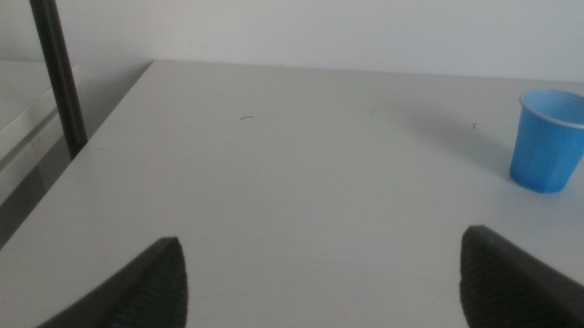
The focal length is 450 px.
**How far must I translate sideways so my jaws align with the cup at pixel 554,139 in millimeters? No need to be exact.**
200mm to the right.

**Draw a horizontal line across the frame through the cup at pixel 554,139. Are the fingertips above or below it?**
Below.

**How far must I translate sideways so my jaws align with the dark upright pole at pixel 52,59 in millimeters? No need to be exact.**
220mm to the left.

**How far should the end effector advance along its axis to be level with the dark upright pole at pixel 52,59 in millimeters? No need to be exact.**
283mm.

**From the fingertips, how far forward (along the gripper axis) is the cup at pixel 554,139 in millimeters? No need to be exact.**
255mm.

